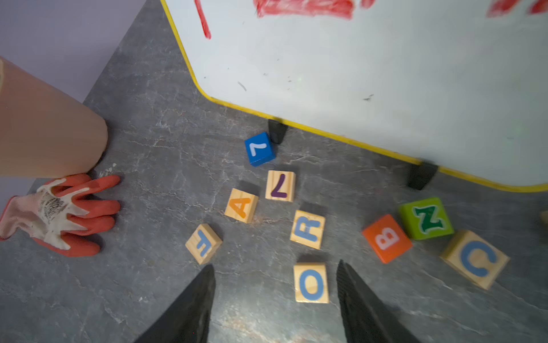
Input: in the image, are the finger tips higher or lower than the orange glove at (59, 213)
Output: The finger tips are lower in the image.
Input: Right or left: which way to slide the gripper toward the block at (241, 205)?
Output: Looks like left.
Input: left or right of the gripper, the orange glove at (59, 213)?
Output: For the orange glove at (59, 213), it's left.
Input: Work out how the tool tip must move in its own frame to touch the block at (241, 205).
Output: The TCP reaches the block at (241, 205) after a tool-frame translation of 38 mm left, 43 mm down and 111 mm forward.
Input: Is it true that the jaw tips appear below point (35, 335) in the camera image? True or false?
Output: False.
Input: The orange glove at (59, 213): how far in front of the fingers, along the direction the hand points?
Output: Looks like 149 mm.
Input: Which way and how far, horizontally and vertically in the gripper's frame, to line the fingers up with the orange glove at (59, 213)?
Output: Move the gripper 304 mm left and 86 mm down.
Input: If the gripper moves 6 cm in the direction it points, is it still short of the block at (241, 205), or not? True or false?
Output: True
